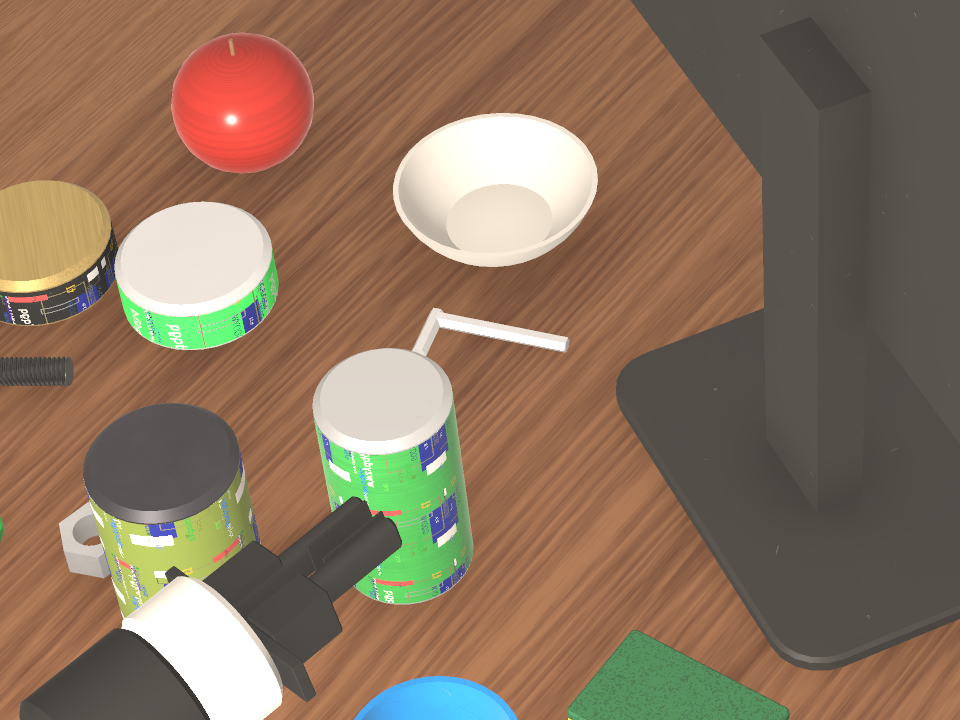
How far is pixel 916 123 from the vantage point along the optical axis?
1206 millimetres

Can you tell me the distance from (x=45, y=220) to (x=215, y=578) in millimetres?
361

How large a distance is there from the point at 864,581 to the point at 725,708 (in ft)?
0.362

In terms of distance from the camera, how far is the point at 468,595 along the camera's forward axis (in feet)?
4.681

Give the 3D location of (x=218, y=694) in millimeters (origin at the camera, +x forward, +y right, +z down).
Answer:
(1232, -111, 142)

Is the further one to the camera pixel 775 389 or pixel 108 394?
pixel 108 394

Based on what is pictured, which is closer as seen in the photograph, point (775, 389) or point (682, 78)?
point (775, 389)

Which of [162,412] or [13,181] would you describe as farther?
[13,181]

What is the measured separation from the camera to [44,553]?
146.7cm

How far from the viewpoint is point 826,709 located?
136.4cm

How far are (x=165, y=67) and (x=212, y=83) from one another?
1.271 meters

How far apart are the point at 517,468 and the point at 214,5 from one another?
1509 mm

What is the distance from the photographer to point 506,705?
1.256 metres

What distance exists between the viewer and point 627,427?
58.71 inches

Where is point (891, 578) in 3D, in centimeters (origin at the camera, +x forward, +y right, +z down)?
(140.0, 19.8, 10.5)

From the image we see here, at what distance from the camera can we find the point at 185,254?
5.095 ft

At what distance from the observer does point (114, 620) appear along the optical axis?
1.435 meters
